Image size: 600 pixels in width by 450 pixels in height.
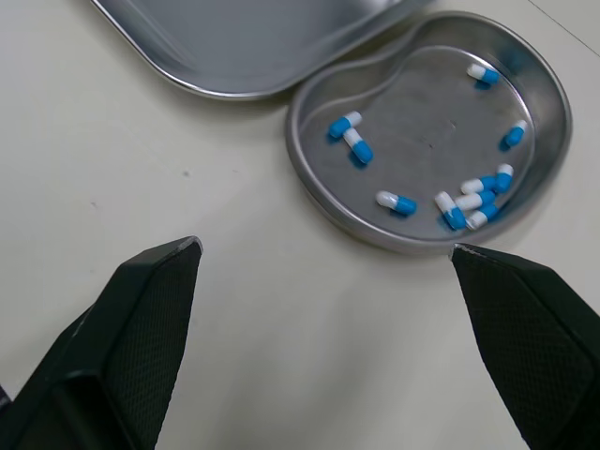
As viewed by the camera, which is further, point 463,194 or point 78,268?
point 463,194

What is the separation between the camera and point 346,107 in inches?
7.73

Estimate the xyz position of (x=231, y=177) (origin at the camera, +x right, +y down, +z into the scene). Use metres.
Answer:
(-0.032, -0.023, 0.172)

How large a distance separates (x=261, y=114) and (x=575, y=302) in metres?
0.159

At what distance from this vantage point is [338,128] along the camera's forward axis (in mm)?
188

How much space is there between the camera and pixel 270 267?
160 millimetres

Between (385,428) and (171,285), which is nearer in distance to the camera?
(171,285)

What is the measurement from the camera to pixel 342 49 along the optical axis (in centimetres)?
18.9

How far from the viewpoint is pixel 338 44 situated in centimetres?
19.3

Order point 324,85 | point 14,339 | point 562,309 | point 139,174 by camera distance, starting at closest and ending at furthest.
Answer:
point 562,309
point 14,339
point 139,174
point 324,85

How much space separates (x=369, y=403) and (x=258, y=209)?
95 millimetres

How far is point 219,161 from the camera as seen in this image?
0.573ft

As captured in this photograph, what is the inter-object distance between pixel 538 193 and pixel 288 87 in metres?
0.132

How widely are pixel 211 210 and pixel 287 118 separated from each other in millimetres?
55

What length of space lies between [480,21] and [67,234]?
25.5cm

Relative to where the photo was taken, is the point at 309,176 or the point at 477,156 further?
the point at 477,156

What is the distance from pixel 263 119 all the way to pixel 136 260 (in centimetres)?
12.8

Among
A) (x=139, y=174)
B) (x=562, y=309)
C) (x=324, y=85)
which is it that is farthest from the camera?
(x=324, y=85)

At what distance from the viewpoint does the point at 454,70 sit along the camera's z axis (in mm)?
226

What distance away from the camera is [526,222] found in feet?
0.634

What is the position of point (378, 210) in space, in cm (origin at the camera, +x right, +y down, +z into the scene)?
(3.8, -0.8, 17.9)

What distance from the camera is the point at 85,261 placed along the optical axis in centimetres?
14.7

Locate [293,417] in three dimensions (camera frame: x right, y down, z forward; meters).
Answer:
(-0.002, 0.073, 0.139)
